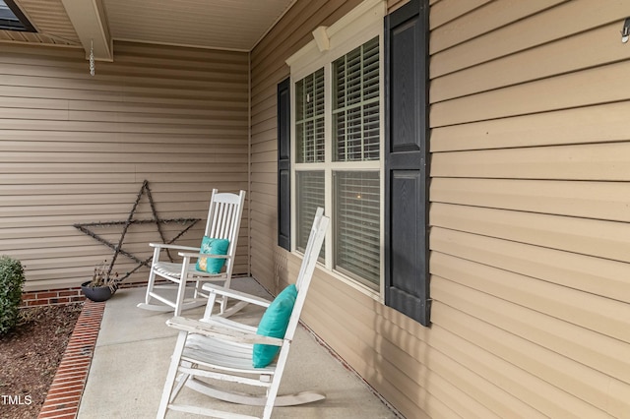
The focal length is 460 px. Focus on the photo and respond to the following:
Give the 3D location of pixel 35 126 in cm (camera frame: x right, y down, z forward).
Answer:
(-285, -85, 474)

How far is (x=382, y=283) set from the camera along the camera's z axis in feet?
8.21

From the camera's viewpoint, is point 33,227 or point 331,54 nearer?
point 331,54

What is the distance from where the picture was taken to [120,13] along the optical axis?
4.23 m

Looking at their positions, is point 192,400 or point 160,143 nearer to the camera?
point 192,400

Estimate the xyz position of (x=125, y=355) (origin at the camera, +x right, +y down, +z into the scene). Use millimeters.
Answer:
(-1287, 993, 3152)

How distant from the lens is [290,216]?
4016 millimetres

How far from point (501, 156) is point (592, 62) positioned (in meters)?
0.43

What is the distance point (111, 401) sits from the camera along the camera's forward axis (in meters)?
2.52

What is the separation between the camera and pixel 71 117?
16.0 feet

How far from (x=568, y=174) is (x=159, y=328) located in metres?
3.25

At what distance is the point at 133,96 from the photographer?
5094 mm

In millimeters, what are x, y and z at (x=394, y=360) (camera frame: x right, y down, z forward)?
(412, 785, 2410)

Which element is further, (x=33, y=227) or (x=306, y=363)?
(x=33, y=227)

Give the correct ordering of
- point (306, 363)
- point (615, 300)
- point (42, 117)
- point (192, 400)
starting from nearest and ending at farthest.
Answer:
point (615, 300)
point (192, 400)
point (306, 363)
point (42, 117)

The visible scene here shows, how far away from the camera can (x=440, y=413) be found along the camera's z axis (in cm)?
204

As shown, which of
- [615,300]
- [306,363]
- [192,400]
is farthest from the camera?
[306,363]

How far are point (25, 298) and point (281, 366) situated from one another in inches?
150

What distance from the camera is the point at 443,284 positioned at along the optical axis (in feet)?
6.53

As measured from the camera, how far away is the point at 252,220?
18.0 ft

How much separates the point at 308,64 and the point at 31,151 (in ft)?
10.3

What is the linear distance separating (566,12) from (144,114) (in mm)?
4616

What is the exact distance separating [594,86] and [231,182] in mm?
4553
